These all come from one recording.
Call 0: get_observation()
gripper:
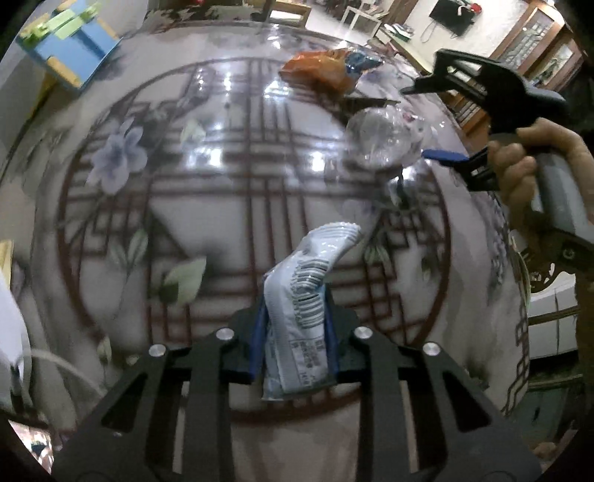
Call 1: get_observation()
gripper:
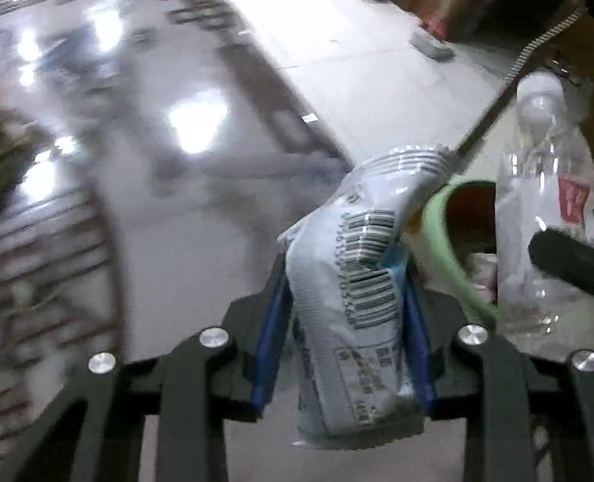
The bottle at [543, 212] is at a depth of 14.7 centimeters.
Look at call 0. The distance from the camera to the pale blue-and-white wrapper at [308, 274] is 10.1 centimeters.
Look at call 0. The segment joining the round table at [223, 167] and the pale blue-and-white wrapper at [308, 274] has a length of 13.1 centimeters.
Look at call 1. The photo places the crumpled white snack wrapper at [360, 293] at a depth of 9.7 centimeters.
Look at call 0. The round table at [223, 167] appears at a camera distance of 18.4 centimeters.
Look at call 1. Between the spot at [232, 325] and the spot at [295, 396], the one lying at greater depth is the spot at [295, 396].
